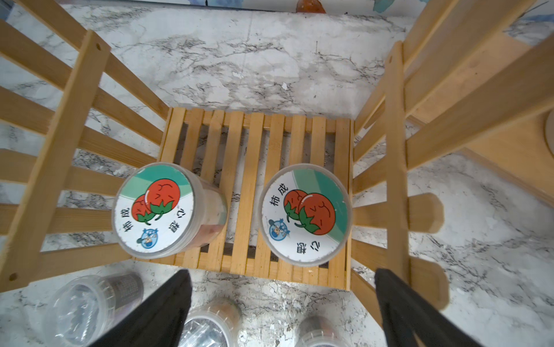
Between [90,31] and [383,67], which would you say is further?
[383,67]

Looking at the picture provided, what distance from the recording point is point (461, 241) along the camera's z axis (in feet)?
0.845

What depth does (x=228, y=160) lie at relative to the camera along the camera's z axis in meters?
0.278

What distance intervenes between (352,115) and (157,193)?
0.280 metres

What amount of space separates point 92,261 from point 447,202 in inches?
17.36

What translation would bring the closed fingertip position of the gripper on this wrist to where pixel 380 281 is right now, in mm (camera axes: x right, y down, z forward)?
(50, 0, 1)

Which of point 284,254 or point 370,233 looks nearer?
point 284,254

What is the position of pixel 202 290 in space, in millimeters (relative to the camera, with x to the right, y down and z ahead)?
(-103, 150, 263)

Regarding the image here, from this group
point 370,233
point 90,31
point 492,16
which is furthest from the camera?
point 370,233

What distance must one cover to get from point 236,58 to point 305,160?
0.691 feet

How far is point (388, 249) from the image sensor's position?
0.143 metres

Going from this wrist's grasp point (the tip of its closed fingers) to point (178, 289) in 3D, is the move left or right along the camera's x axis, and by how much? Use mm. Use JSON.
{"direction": "left", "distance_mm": 46}

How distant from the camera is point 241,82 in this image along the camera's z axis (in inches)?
12.96

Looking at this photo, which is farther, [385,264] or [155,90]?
[155,90]

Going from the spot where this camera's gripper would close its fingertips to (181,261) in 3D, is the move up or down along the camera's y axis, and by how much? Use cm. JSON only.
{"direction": "down", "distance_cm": 5.9}

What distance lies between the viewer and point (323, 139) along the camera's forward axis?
27.9cm

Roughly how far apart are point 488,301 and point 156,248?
387mm

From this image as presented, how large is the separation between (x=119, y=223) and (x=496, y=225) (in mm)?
447

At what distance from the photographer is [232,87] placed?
1.077 ft

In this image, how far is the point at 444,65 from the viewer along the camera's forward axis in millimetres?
112

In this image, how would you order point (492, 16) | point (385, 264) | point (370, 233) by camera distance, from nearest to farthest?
point (492, 16) → point (385, 264) → point (370, 233)

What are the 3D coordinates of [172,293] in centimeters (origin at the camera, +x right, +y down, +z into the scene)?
(-4.5, 4.8, 8.3)

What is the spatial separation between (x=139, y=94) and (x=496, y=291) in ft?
1.663

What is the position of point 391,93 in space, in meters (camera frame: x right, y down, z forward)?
(0.094, -0.061, 0.161)

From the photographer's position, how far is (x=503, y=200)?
265mm

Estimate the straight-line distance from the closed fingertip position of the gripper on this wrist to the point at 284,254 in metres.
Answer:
0.071

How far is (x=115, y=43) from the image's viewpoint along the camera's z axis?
36.3 cm
